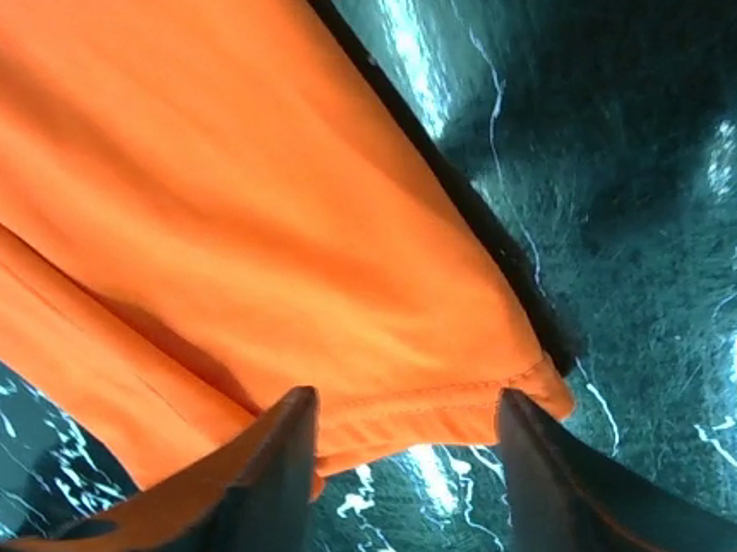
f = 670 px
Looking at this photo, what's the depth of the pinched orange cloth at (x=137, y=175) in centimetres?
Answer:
18.1 centimetres
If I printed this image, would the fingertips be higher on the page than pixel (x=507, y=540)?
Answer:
yes
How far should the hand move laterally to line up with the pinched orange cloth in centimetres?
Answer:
left by 7.2 centimetres
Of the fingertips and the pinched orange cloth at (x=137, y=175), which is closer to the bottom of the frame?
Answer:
the fingertips
